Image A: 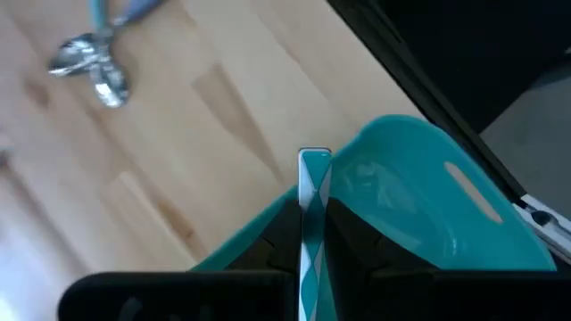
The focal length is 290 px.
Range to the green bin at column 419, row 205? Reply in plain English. Depth: 8.6 in.
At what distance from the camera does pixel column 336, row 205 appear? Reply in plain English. I'd say 3.9 in.
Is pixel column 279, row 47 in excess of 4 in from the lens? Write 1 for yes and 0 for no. 1
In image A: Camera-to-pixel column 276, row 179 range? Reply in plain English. 9.3 in, roughly.
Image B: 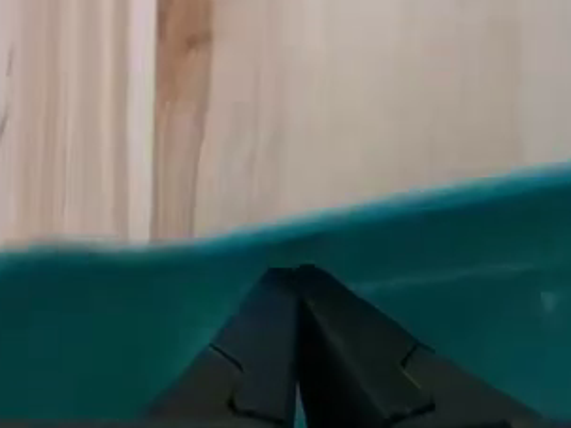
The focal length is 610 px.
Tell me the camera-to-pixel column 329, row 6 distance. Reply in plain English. Close to 5.6 in.
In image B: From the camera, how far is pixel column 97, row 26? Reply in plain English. 6.1 in, roughly.
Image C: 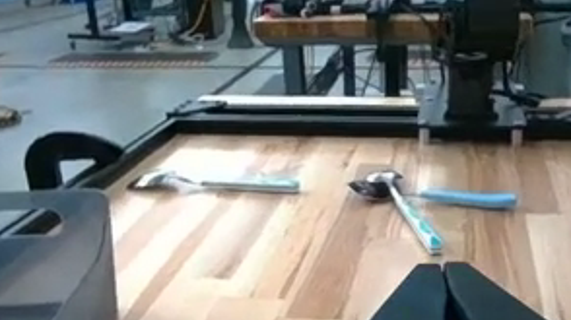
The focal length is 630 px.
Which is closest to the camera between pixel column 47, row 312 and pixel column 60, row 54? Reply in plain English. It looks like pixel column 47, row 312 is nearer.
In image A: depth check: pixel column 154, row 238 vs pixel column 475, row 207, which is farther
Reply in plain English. Pixel column 154, row 238 is deeper.
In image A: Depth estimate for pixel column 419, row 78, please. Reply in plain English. Roughly 8.6 in.
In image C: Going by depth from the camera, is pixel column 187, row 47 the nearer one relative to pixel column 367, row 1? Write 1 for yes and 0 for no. 0
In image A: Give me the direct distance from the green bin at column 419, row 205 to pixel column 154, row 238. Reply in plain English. About 8.7 in, straight-line.
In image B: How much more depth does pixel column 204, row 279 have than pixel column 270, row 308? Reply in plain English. Just about 2.4 in.
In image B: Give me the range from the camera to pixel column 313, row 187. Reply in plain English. Its depth is about 5.6 in.
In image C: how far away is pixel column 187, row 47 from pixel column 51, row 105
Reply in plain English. About 65.0 in, straight-line.
